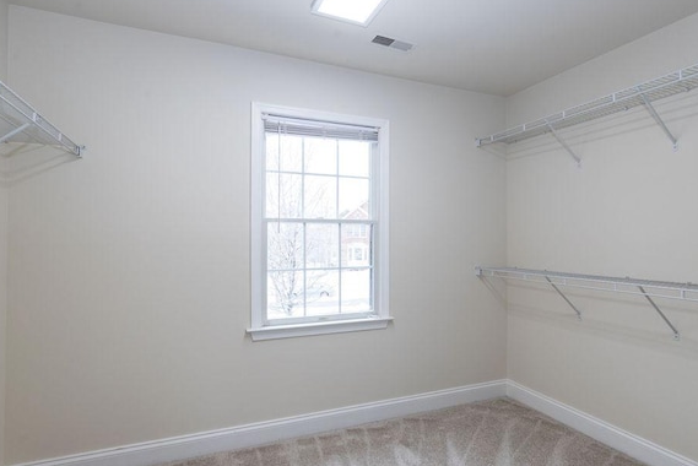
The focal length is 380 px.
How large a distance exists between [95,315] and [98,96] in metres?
1.24

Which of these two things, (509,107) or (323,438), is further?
(509,107)

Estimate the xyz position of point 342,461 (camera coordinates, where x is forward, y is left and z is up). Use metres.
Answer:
(2.22, 0.03, -1.36)

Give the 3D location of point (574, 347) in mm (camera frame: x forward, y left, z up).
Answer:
(2641, -1616, -820)

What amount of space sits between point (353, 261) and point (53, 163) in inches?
74.2

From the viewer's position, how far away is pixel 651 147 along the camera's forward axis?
2.19 m

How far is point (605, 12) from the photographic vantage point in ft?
6.62

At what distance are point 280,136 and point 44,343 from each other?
1.80m

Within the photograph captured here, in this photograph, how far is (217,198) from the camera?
2406mm

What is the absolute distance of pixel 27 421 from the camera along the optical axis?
2.05 meters

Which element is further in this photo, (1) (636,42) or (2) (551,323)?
(2) (551,323)

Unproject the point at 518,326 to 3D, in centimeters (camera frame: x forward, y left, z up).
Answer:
(312, -143, -79)

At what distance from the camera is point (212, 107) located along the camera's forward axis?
2404 millimetres

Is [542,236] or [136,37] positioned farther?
[542,236]

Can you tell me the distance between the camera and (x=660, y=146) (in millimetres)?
2148

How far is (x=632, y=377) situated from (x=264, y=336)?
2.33 m

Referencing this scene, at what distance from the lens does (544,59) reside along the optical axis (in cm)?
256

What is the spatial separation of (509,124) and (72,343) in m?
3.51

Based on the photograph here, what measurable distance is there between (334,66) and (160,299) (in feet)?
6.32

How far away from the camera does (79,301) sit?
214cm

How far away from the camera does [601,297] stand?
8.04 feet
